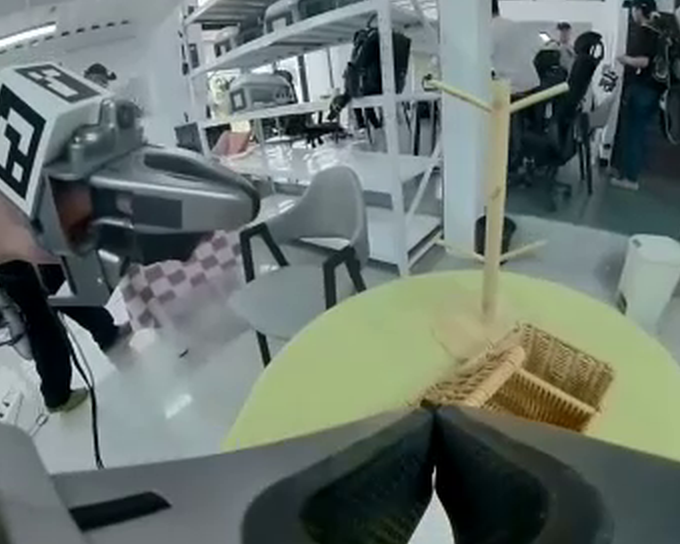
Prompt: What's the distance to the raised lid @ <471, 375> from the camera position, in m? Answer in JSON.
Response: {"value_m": 0.26}

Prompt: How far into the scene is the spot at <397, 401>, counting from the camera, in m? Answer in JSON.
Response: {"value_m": 0.36}

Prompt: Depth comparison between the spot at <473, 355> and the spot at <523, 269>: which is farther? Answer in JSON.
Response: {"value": "spot at <523, 269>"}

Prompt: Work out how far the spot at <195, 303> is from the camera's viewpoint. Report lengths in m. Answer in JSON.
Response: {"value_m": 1.64}

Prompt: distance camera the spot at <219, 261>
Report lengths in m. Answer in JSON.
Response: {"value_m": 1.67}

